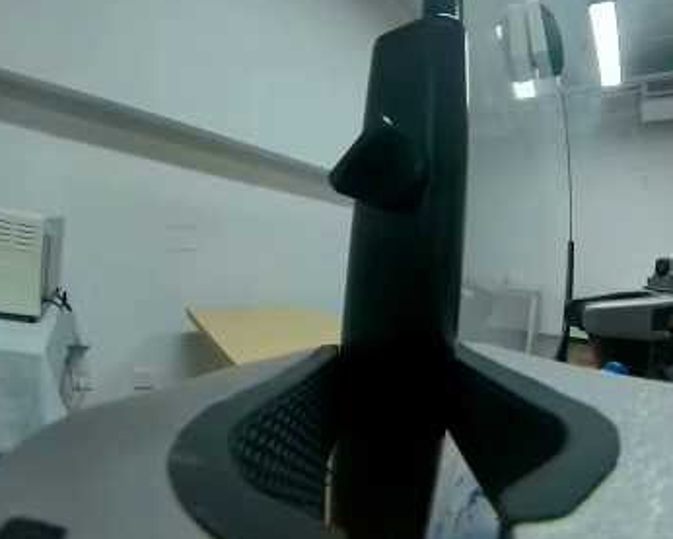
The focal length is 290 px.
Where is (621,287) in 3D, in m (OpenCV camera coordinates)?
(3.551, 0.424, 2.768)

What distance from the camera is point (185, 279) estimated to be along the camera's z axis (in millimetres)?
1354

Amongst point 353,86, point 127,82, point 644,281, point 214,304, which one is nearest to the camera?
point 127,82

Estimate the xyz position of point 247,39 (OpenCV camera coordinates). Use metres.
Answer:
(-0.506, -1.143, 1.220)

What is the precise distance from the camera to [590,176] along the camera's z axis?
9.629 feet

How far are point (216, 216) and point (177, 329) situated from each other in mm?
561

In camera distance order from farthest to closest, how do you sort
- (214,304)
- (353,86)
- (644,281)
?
(644,281) → (353,86) → (214,304)

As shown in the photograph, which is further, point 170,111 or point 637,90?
point 637,90

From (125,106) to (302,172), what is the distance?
0.954 meters

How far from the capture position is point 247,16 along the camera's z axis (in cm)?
117.7

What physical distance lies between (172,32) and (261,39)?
46.9cm

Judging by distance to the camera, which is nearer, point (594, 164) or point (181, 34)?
point (181, 34)

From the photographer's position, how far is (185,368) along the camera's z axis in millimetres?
1410

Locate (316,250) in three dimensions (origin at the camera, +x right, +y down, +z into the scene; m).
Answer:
(-0.125, -0.115, 1.799)

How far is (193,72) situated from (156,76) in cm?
17.1

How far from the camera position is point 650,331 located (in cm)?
15.4

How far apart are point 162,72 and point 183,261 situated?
2.777 ft

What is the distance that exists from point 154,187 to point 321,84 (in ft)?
3.582

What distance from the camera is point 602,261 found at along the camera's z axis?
293.4 cm

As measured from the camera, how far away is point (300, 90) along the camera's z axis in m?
1.466

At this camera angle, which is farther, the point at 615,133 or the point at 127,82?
the point at 615,133

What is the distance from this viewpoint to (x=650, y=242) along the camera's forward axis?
8.023 feet

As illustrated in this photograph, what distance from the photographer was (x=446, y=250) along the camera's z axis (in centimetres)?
9.0
